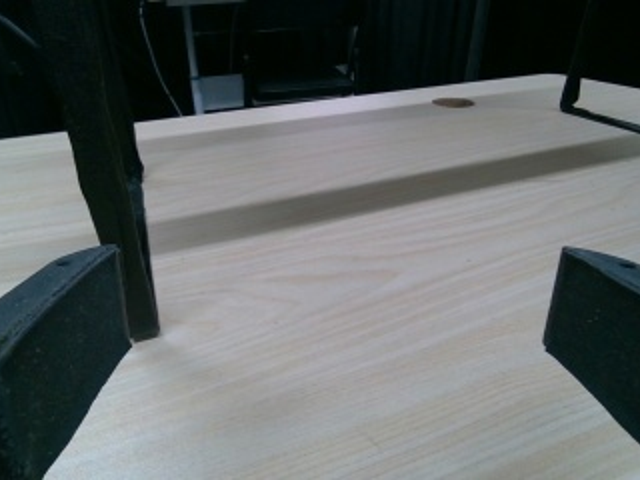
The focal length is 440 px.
Input: How distant is the black leg at (107,171) from the point at (269,293), in meters?
Output: 0.099
Input: When you look at this picture and think about how far things are from the camera, which would you say is nearer, the point at (301,279) or the black leg at (107,171)?
Output: black leg at (107,171)
Input: Please report the distance between the lens and the point at (281,291). (in meters)
Output: 0.214
Input: Distance of the point at (269,293) from the lens, in meters?
Output: 0.213
Input: For the point at (367,439) and the point at (621,161), which is farther from the camera?
Output: point at (621,161)
Input: Which is further off, the point at (83,21) or the point at (139,141)?
Output: point at (139,141)
